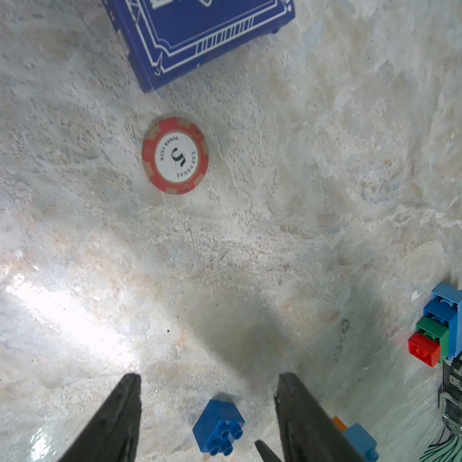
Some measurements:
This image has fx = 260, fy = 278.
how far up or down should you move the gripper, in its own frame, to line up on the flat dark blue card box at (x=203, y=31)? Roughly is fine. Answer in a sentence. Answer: The up/down offset of the flat dark blue card box at (x=203, y=31) from the tool axis, in the end effector's frame, is 11 cm up.
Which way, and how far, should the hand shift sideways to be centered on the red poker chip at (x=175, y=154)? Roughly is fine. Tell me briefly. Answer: Looks like 2 cm left.
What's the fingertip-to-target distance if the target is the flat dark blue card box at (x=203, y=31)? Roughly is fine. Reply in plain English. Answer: Around 14 cm to the flat dark blue card box at (x=203, y=31).
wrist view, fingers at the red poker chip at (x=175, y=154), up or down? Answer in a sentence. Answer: Head up to aim at the red poker chip at (x=175, y=154).
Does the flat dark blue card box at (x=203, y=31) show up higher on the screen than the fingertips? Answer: Yes.
